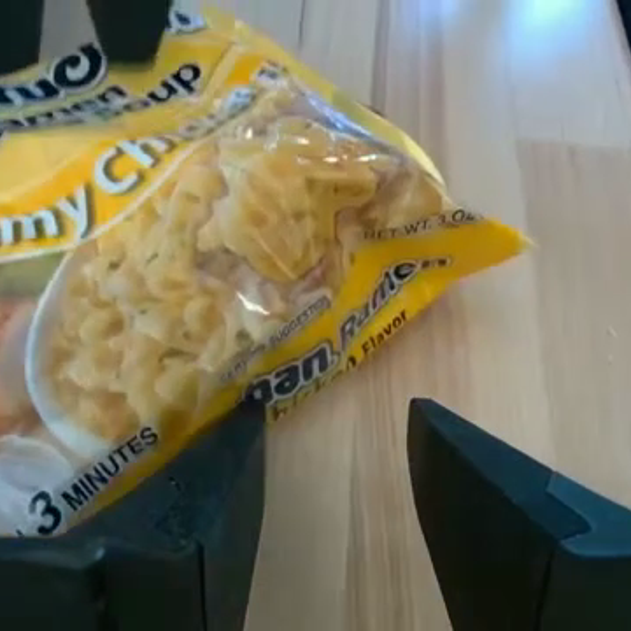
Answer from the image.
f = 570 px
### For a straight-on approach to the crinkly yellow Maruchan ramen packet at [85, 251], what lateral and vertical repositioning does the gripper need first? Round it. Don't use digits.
left: five centimetres, up: three centimetres

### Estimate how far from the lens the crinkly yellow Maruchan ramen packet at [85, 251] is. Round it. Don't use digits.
eleven centimetres

